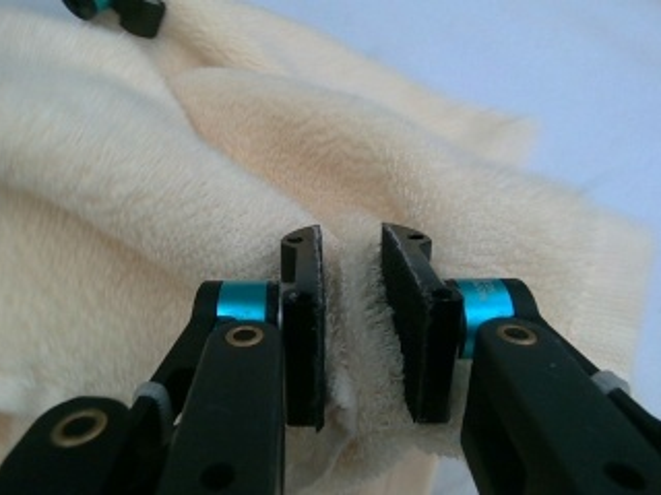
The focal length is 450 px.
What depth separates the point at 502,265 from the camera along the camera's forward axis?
0.396ft

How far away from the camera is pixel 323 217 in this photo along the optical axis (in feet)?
0.436

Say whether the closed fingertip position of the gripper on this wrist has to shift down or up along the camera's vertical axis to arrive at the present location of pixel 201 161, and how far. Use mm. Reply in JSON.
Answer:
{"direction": "up", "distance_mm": 30}

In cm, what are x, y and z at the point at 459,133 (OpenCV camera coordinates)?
(6.6, -5.9, 23.3)

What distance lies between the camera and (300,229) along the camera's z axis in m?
0.105

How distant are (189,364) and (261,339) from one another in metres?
0.012

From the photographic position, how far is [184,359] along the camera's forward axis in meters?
0.067

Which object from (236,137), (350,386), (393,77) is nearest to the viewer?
(350,386)

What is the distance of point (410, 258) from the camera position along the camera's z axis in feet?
0.293

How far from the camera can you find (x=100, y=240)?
0.122 meters

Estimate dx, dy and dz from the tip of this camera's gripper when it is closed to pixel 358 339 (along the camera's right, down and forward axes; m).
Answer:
(0.004, 0.014, -0.013)

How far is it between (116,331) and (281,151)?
74mm

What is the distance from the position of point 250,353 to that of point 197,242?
5.3 cm

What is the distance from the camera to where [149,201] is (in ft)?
0.356

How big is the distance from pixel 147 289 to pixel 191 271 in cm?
1.7

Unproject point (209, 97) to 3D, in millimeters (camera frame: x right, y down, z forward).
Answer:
(-44, -54, 160)

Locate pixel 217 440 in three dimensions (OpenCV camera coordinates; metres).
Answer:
(-0.012, 0.021, 0.048)

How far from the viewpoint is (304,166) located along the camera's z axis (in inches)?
5.60

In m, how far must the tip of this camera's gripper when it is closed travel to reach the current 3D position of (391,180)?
0.033

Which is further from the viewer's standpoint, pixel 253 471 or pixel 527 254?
pixel 527 254

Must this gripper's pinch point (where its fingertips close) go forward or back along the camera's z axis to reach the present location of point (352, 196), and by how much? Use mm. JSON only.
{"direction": "forward", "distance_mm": 24}

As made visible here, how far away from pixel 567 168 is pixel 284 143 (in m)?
0.150

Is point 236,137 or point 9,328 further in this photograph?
point 236,137

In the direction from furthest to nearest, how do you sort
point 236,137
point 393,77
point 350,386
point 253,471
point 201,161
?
point 393,77 → point 236,137 → point 201,161 → point 350,386 → point 253,471

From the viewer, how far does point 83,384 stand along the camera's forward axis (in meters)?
0.112

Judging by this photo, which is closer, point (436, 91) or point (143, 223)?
point (143, 223)
